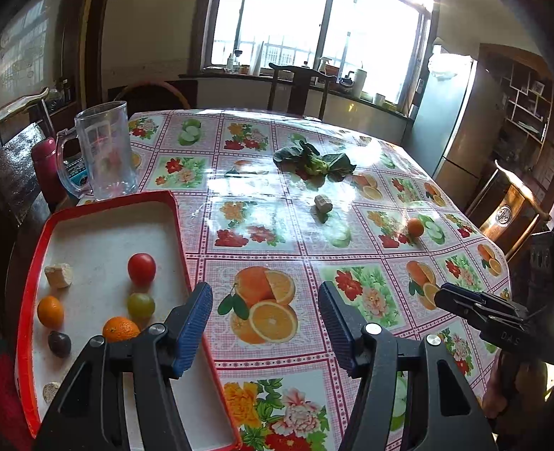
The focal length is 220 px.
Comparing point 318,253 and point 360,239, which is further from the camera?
point 360,239

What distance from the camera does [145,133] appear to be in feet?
1.203

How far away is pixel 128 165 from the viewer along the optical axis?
10.19 inches

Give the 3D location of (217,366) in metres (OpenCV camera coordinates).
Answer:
(-0.049, 0.121, 0.155)

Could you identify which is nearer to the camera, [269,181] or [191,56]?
[269,181]

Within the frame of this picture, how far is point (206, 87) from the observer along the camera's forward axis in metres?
1.305

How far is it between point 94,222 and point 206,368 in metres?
0.243

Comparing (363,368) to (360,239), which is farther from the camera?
(360,239)

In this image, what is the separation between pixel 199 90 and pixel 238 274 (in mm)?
1588

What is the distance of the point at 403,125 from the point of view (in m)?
1.547

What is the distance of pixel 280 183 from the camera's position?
1.243 ft

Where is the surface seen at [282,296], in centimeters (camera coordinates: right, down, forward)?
(0.7, 7.4, 22.1)

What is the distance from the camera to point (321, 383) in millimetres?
157

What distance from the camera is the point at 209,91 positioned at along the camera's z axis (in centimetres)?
132.9

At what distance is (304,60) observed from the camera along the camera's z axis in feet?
4.543

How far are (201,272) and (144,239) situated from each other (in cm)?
8.7

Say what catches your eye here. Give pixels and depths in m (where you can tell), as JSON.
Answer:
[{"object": "fridge", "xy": [449, 130]}, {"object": "dark plum", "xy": [58, 343]}, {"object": "green tomato", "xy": [140, 304], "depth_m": 0.158}, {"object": "fruit-print tablecloth", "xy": [275, 244], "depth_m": 0.274}, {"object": "red-rimmed white tray", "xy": [111, 206], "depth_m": 0.238}, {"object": "clear plastic jug", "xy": [105, 148]}]

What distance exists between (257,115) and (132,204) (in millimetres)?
381
